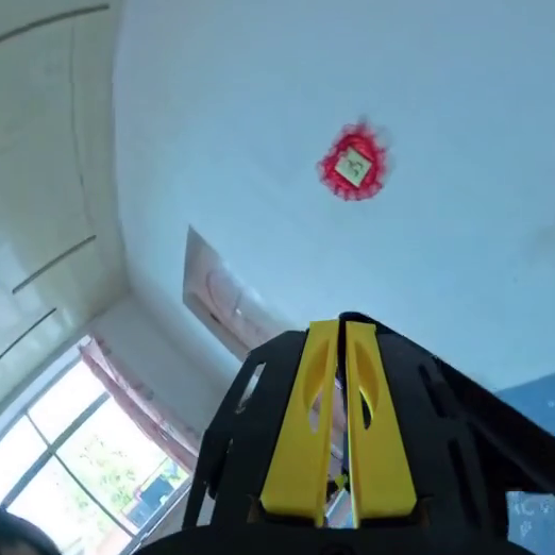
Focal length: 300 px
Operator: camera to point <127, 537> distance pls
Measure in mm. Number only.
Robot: 2417
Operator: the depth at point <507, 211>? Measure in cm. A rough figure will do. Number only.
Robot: 73
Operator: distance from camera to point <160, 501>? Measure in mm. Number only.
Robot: 2723
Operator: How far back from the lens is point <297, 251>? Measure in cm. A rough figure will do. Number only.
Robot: 144
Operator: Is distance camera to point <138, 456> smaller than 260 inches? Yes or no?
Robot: Yes
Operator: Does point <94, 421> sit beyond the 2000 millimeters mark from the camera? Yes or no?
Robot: Yes
